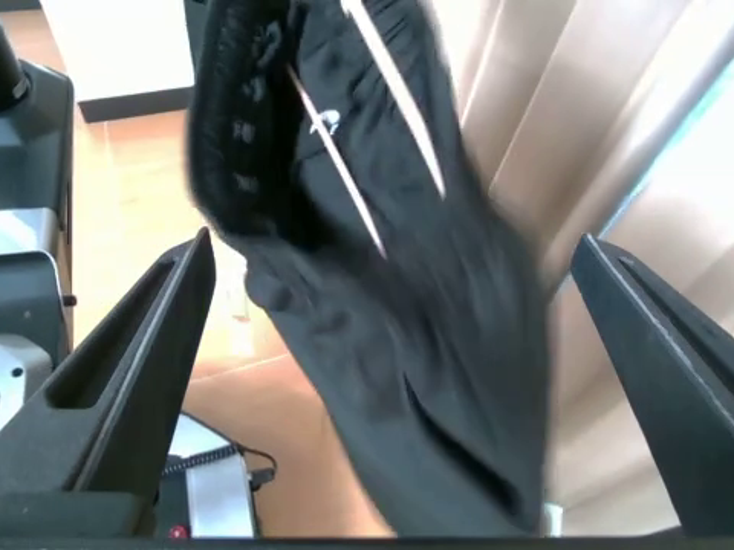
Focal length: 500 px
> So how far away from us is the spot at pixel (x=190, y=491) in this picture?
A) 181.4 cm B) 86.2 cm
B
> Guess how far the spot at pixel (x=618, y=176) is from the lens.
A) 126.9 cm B) 67.7 cm
B
> Estimate depth: the spot at pixel (x=54, y=173).
A) 45.0 cm B) 72.7 cm
A
